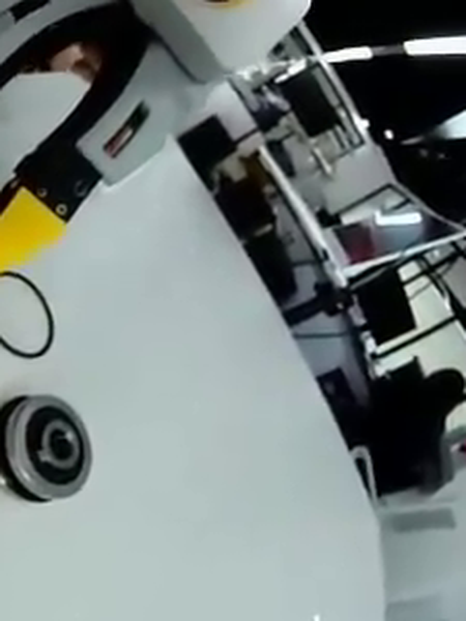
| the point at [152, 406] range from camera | 263 mm. |
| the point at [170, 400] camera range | 289 mm. |
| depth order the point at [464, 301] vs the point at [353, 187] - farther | The point at [353, 187]. |
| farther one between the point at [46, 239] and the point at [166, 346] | The point at [166, 346]. |
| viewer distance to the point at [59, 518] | 160 mm. |
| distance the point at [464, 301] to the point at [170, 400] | 4183 mm. |
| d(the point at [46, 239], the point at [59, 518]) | 117 mm. |
